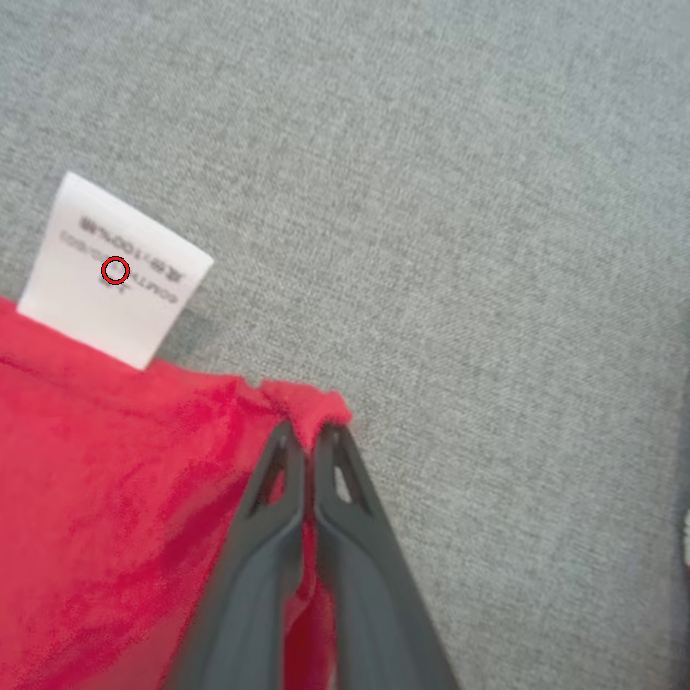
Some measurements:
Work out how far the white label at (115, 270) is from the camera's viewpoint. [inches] 3.6 inches.
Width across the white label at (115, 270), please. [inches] 1.0 inches.
